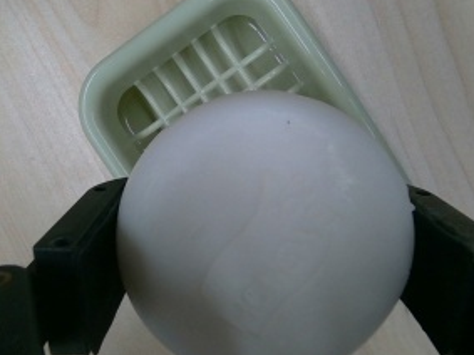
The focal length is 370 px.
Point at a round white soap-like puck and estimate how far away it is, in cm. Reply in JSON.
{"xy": [267, 230], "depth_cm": 6.8}
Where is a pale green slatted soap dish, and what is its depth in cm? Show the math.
Location: (233, 44)
Opposite edges: (84, 85), (329, 60)
Apparent size = sqrt((329 - 84)^2 + (85 - 60)^2) = 246 px
Physical size ≈ 8.3 cm
Distance = focal length * physical size / apparent size = 370 * 8.3 / 246 = 12.5 cm
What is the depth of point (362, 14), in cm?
14.9
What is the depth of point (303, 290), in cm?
6.8
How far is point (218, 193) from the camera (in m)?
0.069
